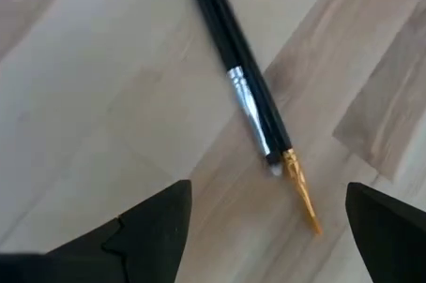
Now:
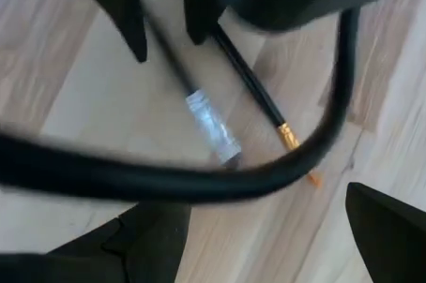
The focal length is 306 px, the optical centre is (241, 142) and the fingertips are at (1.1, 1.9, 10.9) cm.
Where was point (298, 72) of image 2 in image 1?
[316, 91]
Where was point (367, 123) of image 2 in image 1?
[384, 168]
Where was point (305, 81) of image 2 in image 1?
[322, 104]
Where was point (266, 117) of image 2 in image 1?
[269, 138]
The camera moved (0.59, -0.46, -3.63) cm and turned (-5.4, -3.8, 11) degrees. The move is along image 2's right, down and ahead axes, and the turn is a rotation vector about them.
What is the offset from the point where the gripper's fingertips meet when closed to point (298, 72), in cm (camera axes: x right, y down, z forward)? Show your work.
In image 1: (316, 91)
Lens distortion: small
Corrected for the turn = (316, 91) rotated by (5.4, 3.8, -11) degrees = (325, 44)
Parallax in y = 44 − 72 = -28 px
Pixels from centre = 44 − 142 = -98 px
Depth = (focal length × move down − pixels from centre × move ahead) / parallax = (306 × (-0.46) − (-98) × (-3.63)) / (-28) = (-140.76 − 355.74) / (-28) = -496.5 / (-28) = 17.7 cm
Right of the camera = (x − centre x) × depth / focal length = (298 − 241) × 17.7 / 306 = 3.3 cm
Down from the camera = (y − centre y) × depth / focal length = (72 − 142) × 17.7 / 306 = -4.0 cm
From the fingertips = (right, down, depth) − fingertips = (3.3, -4.0, 17.7) − (1.1, 1.9, 10.9) = (2.2, -5.9, 6.8) cm
Between the fingers? no
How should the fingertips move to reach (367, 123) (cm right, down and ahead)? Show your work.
In image 1: (384, 168)
Lens distortion: small
Corrected for the turn = (384, 168) rotated by (5.4, 3.8, -11) degrees = (409, 109)
Parallax in x = 409 − 367 = 42 px
Pixels from centre = 409 − 241 = 168 px
Depth = (focal length × move right − pixels from centre × move ahead) / parallax = (306 × 0.59 − 168 × (-3.63)) / 42 = (180.54 − (-609.84)) / 42 = 790.38 / 42 = 18.8 cm
Right of the camera = (x − centre x) × depth / focal length = (367 − 241) × 18.8 / 306 = 7.7 cm
Down from the camera = (y − centre y) × depth / focal length = (123 − 142) × 18.8 / 306 = -1.2 cm
From the fingertips = (right, down, depth) − fingertips = (7.7, -1.2, 18.8) − (1.1, 1.9, 10.9) = (6.6, -3.1, 7.9) cm
Between the fingers? no
